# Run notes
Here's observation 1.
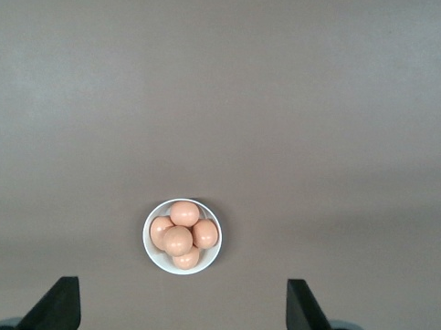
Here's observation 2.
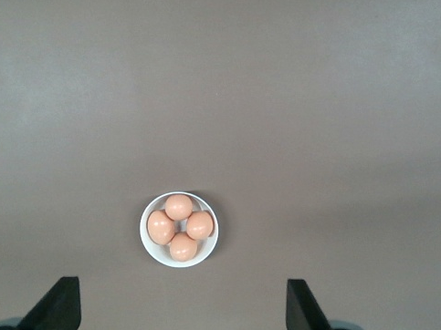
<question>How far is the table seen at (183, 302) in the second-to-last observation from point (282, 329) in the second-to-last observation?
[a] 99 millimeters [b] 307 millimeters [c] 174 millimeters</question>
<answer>c</answer>
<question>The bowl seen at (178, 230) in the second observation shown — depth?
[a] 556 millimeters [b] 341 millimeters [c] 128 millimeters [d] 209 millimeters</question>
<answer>a</answer>
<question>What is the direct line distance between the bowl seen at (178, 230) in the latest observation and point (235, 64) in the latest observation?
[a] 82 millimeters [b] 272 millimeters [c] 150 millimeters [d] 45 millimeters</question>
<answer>b</answer>
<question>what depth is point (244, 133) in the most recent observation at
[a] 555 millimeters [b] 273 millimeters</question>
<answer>a</answer>
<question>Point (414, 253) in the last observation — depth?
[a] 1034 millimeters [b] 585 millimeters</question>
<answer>b</answer>
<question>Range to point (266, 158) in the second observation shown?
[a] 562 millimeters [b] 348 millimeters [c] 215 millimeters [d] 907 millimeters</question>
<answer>a</answer>
